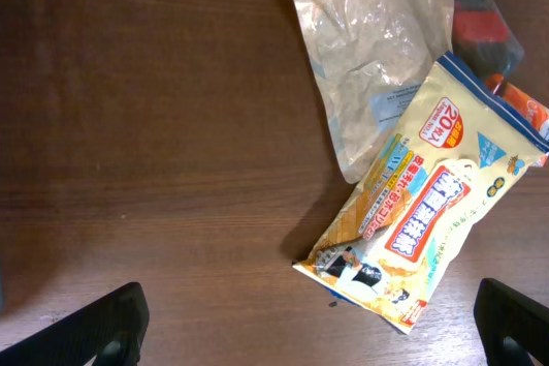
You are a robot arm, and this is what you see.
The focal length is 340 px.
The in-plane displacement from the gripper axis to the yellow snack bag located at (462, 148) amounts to 12.3 cm right and 2.5 cm down.
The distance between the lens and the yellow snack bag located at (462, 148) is 27.6 cm.
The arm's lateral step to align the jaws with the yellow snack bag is 12.3 cm right.
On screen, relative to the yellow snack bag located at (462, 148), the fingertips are lower.
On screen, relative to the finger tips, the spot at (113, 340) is lower.
